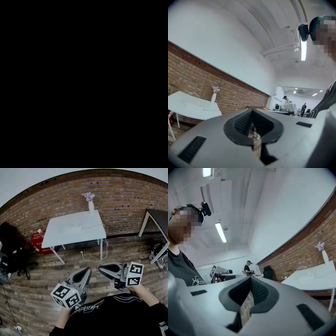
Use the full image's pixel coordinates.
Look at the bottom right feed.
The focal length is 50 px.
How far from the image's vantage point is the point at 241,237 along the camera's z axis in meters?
3.027

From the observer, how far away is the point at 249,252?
351.1 cm

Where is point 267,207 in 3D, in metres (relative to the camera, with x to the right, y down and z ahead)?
(0.444, -1.255, 1.111)

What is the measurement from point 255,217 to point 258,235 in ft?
2.661

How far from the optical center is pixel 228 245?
3363mm

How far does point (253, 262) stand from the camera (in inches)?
125.72

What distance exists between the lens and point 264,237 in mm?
1648

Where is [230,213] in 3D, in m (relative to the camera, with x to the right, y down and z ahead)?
(-0.858, -1.608, 1.635)

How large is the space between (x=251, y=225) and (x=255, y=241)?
0.849m

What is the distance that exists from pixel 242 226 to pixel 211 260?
2.955 meters

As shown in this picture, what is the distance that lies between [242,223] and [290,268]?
8.508 feet

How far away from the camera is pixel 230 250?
3.272m

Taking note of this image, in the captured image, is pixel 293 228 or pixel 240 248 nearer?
pixel 293 228

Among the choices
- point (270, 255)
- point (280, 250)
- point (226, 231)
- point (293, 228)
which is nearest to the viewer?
point (293, 228)

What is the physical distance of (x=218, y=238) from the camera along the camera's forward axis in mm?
2774

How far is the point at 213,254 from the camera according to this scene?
2.895 m

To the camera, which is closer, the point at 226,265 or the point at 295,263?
the point at 295,263
